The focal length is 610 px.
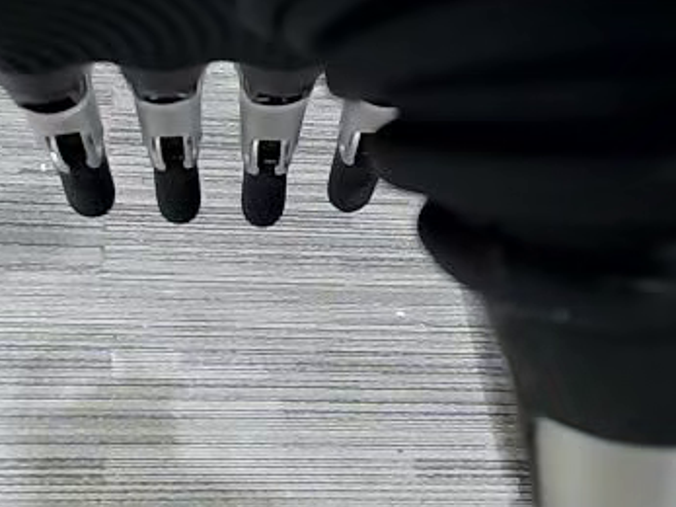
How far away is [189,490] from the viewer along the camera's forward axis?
1.834 ft

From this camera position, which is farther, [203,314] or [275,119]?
[203,314]

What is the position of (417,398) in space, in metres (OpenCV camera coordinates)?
(0.085, 0.159, 0.670)

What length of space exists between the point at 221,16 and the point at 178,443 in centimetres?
56.8

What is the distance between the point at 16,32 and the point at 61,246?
650mm

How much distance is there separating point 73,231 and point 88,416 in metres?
0.23

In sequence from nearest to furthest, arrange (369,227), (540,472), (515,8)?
(515,8) → (540,472) → (369,227)

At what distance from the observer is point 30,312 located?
0.61 metres

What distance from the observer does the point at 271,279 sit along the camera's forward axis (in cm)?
70.6

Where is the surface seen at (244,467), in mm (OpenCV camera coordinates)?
(-93, 213, 583)

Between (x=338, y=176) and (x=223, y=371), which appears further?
(x=223, y=371)

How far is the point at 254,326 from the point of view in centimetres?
66.8

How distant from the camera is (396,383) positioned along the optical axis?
67.4 centimetres

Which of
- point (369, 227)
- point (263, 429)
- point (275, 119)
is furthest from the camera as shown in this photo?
point (369, 227)

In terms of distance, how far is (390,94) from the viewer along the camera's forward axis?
0.221 feet

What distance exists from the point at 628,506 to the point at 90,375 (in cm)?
60.3

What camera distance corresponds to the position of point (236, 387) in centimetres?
62.5

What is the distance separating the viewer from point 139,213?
2.328 ft

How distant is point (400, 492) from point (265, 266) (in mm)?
289

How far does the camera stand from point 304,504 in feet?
1.90

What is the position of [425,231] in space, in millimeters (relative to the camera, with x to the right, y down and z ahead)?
(10, -2, 74)

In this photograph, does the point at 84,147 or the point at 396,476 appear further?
the point at 396,476

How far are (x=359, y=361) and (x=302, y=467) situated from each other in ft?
0.45
